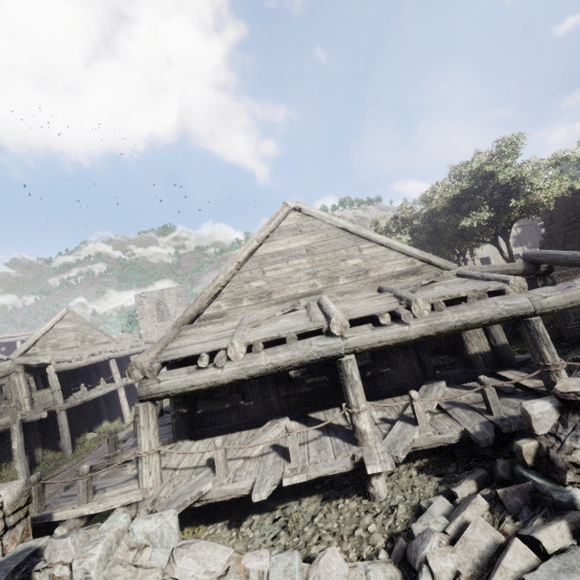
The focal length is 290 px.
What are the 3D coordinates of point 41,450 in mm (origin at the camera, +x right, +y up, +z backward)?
(-13939, -9014, -16250)

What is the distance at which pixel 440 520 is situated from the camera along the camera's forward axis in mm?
4316

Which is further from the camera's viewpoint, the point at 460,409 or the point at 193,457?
the point at 193,457

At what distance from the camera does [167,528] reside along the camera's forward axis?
4148mm

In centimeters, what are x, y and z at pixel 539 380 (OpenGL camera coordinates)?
(596, -215, -692)

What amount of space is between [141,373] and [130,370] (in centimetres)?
26

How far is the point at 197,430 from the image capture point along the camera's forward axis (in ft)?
26.7

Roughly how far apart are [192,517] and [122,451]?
286 cm

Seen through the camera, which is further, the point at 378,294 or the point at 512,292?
the point at 378,294

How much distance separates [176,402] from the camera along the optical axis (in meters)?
8.02

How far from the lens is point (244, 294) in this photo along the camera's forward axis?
888 cm

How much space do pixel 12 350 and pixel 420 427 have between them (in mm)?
48003

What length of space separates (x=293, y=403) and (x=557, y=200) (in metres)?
23.3

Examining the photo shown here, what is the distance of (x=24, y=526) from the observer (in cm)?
444

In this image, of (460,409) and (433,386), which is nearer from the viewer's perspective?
(460,409)

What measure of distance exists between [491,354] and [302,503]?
642 cm

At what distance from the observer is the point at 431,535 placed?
4.02 meters

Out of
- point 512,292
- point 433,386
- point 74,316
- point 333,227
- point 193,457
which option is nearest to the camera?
point 512,292

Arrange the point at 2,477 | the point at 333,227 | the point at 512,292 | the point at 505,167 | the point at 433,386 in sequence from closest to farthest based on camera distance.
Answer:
the point at 512,292 → the point at 433,386 → the point at 333,227 → the point at 2,477 → the point at 505,167

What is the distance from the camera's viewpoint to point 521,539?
3.55 m

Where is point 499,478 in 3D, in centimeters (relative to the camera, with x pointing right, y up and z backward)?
(336, -301, -464)

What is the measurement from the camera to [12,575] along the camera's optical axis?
3639 millimetres

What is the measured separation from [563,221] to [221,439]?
25284mm
